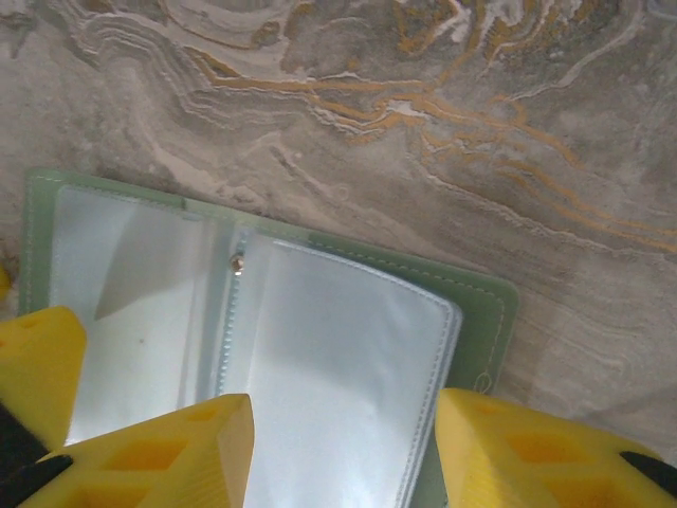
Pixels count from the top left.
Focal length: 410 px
Tell me the distance from the camera to the spot at (491, 280). Use inches. -> Approximately 4.2 inches.
Which one is farther, camera-wise: the spot at (194, 337) or the spot at (637, 386)? -> The spot at (194, 337).
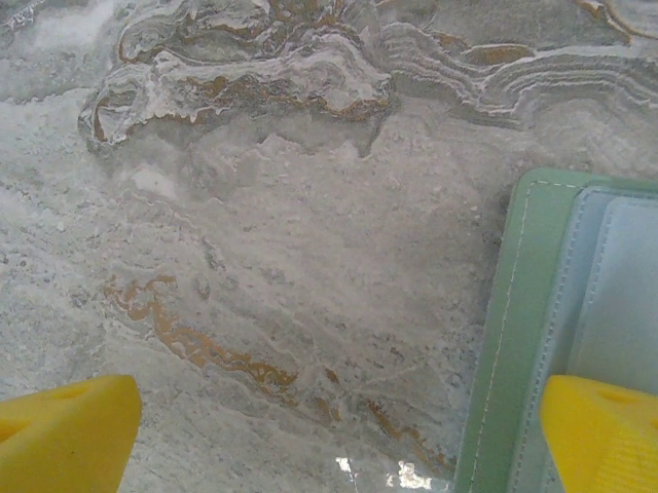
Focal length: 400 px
Tell me the distance from the camera to the spot at (315, 261). Use inches. -> Approximately 4.5 inches.
Which one is farther, camera-wise: the spot at (16, 177) or the spot at (481, 463)? -> The spot at (16, 177).
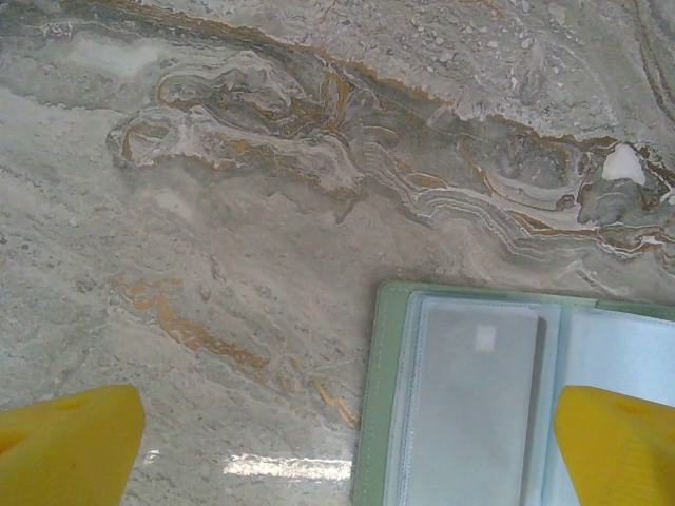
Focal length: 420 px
Tell me the distance from the camera to the spot at (448, 26). Use inches. -> Approximately 7.1 inches.
